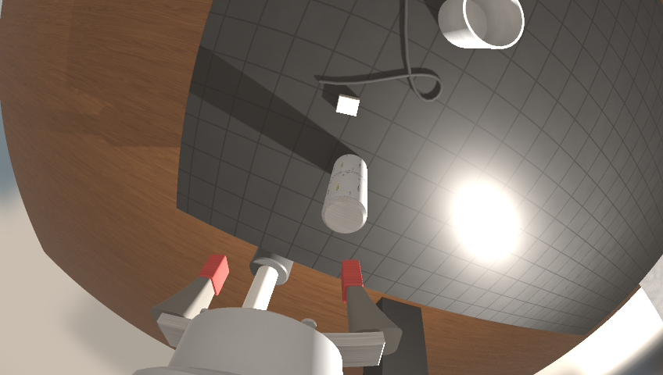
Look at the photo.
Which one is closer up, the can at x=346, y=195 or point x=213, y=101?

the can at x=346, y=195

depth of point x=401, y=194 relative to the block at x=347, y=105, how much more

0.076 metres

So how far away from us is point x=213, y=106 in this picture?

0.389 metres

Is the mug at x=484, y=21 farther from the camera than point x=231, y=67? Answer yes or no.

no

